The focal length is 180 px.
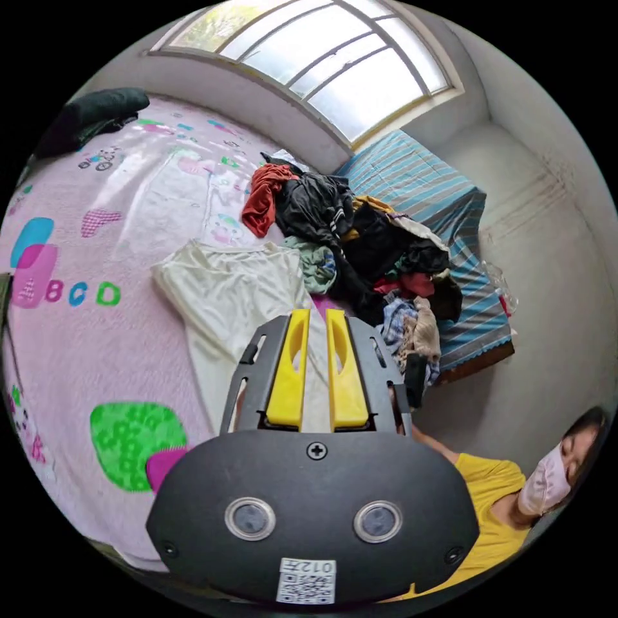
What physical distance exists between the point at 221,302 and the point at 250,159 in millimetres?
1308

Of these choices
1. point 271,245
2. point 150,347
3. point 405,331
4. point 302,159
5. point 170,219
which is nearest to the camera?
point 150,347

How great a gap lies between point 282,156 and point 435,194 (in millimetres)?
1666

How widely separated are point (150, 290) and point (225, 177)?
2.636ft

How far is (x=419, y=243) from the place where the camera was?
1.150 meters

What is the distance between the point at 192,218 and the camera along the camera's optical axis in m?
0.523

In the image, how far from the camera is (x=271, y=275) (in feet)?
2.171

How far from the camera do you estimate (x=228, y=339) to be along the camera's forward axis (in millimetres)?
443

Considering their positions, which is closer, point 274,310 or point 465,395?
point 274,310

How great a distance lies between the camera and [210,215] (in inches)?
23.25

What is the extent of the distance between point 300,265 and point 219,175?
69.8 cm

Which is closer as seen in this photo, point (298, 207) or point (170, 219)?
point (170, 219)

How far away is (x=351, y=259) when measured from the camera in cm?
117.6

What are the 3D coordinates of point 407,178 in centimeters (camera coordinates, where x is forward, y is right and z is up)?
(161.1, 116.2, 160.3)

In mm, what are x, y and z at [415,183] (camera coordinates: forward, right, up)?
(1552, 1214, 1501)

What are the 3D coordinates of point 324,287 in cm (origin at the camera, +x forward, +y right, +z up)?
(85.1, 6.7, 12.4)

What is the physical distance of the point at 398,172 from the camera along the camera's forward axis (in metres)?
1.687

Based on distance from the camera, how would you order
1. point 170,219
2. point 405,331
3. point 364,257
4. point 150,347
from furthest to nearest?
point 364,257 → point 405,331 → point 170,219 → point 150,347

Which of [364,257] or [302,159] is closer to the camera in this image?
[364,257]

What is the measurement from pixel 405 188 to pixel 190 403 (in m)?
2.495

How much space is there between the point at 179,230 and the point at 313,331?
58.9 centimetres

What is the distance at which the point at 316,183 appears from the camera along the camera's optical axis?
1023mm

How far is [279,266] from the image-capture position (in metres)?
0.697
